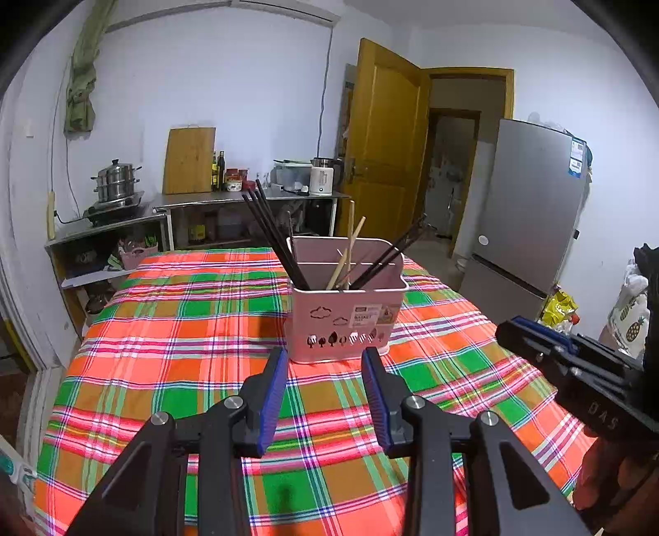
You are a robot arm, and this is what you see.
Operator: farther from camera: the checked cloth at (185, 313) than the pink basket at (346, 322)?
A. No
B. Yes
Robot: B
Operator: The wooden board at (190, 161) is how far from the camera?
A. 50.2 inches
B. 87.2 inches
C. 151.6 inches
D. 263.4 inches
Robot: A
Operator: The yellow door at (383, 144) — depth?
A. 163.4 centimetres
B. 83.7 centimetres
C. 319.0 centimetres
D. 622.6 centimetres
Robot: A
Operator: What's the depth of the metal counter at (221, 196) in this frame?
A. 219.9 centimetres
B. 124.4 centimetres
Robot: B
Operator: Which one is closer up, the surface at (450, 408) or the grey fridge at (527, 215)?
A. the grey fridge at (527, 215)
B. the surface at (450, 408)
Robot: B
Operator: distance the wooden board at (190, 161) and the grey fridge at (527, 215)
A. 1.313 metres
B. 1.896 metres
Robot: B
